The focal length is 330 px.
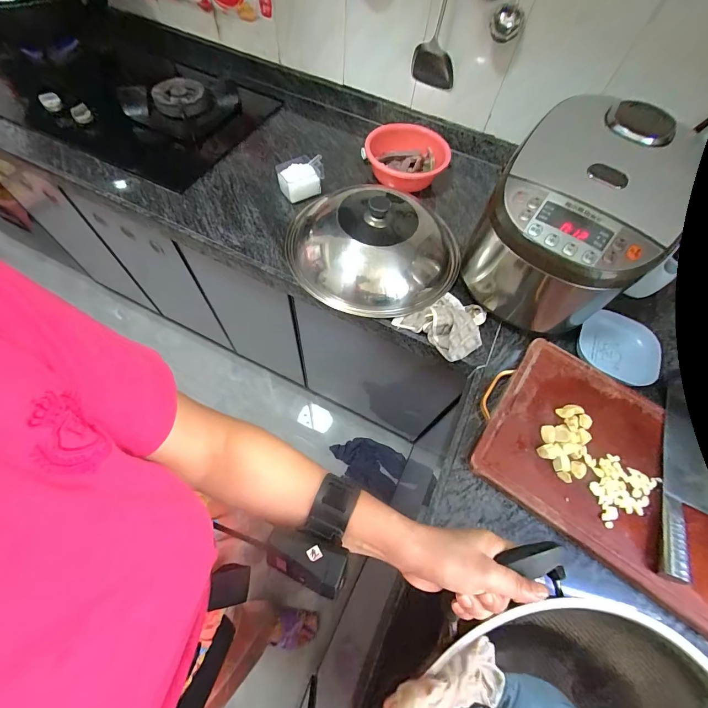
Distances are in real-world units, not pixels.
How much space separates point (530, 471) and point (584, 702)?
0.263 m

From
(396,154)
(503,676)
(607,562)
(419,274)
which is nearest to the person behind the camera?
(503,676)

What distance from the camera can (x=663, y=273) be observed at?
1.787 feet

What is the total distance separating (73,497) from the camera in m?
0.158

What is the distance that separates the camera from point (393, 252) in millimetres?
617

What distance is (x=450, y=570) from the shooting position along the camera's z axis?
0.268 metres

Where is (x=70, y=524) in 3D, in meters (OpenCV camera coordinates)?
(-0.132, 0.079, 0.155)

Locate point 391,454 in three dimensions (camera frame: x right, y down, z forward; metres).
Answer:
(0.145, 0.386, 1.272)

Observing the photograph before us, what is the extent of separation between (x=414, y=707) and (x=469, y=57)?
3.635 ft

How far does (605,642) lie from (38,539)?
1.804 ft

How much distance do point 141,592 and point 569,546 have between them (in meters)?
0.539

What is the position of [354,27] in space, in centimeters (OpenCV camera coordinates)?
(0.1, -79.5, 80.9)

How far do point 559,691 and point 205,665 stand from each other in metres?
0.416

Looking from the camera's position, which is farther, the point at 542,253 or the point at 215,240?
the point at 215,240

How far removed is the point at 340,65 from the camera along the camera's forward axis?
931mm

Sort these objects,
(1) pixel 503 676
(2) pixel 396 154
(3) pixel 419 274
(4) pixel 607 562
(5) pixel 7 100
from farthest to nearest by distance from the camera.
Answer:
(5) pixel 7 100 → (2) pixel 396 154 → (3) pixel 419 274 → (4) pixel 607 562 → (1) pixel 503 676

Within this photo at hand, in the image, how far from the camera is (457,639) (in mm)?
302

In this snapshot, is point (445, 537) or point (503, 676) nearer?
point (445, 537)

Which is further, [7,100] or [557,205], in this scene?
[7,100]

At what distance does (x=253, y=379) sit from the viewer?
4.431ft

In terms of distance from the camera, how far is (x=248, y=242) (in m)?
0.704

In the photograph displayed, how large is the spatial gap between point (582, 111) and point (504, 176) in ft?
0.570

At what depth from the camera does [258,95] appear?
1014 mm
